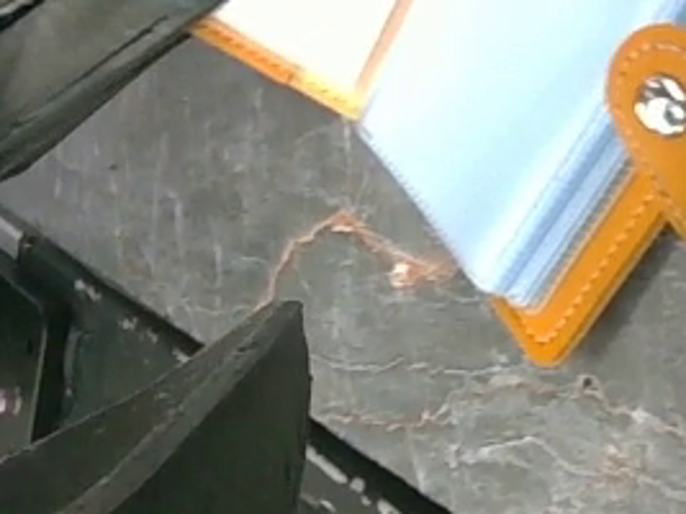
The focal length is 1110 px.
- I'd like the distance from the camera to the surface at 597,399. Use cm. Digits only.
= 20.3
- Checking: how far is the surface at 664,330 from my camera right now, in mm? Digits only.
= 190
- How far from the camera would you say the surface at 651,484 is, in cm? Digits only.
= 19.3
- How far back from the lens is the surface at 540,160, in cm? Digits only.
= 19.7
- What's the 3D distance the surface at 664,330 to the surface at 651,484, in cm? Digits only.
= 2.8
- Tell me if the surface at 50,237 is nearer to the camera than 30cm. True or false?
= false
